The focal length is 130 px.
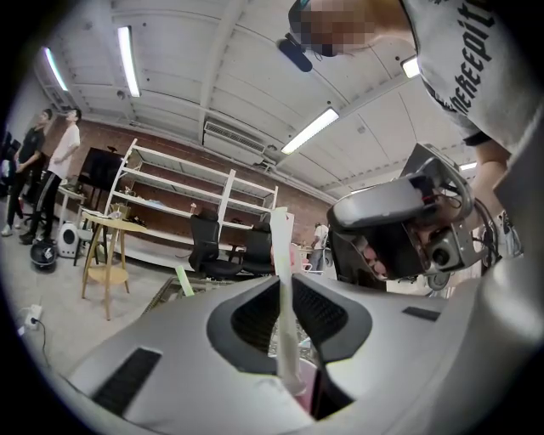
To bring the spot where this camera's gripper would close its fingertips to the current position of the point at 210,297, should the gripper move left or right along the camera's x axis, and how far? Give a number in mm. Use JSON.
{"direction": "left", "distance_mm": 48}

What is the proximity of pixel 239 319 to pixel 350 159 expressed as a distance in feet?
9.81

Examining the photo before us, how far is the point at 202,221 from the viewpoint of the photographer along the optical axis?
1.31m

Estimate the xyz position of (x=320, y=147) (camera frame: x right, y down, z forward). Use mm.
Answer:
(837, -1293, 2228)

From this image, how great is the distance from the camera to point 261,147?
2.22 m

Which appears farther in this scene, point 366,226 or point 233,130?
point 233,130

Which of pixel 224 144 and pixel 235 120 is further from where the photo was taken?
pixel 224 144

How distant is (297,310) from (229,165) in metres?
2.66

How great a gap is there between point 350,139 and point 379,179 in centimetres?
144.8

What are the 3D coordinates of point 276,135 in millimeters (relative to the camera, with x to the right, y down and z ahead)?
(-14, -1452, 2128)

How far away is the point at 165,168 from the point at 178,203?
650mm

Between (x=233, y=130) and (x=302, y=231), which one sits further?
(x=302, y=231)

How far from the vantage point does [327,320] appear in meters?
0.06

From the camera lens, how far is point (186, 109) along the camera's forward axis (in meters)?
1.61

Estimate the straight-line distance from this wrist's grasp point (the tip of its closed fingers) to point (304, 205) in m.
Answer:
3.23

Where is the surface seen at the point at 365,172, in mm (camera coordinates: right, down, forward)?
(2054, -973, 2574)

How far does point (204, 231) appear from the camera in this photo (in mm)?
1313

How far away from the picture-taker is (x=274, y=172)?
284.0 centimetres

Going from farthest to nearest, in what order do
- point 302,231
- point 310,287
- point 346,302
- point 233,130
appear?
point 302,231, point 233,130, point 310,287, point 346,302

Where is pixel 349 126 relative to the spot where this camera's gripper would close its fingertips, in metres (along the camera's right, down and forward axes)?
(1.091, -1.396, 1.447)

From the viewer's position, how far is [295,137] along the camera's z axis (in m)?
1.84

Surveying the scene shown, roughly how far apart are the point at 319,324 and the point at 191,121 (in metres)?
3.11

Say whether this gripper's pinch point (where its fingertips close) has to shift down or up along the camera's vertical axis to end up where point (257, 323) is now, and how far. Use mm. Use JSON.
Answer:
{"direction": "down", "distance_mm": 22}

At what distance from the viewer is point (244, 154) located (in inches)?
94.62

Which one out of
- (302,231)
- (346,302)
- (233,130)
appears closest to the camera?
(346,302)

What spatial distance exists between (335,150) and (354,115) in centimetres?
88.6

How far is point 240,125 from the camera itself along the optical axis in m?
1.82
